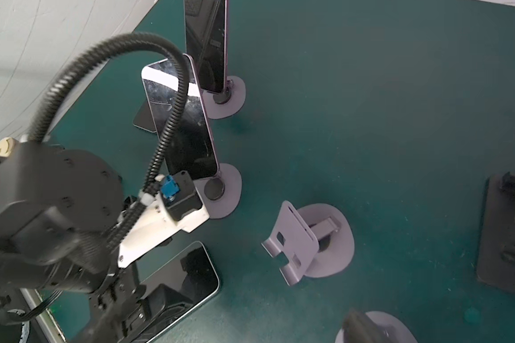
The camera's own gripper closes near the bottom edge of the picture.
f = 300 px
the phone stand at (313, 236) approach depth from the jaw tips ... 16.4 cm.
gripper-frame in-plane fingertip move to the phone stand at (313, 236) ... 8.3 cm right and 10.9 cm down.
